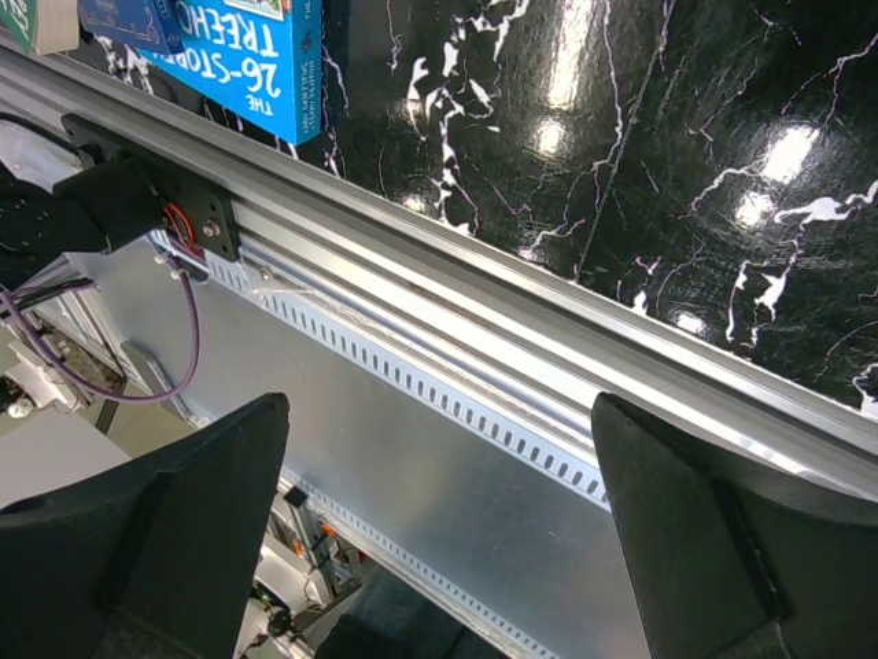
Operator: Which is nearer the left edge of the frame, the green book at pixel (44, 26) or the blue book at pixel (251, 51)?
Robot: the green book
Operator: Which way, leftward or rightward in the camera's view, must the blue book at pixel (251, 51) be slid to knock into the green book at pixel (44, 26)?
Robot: leftward
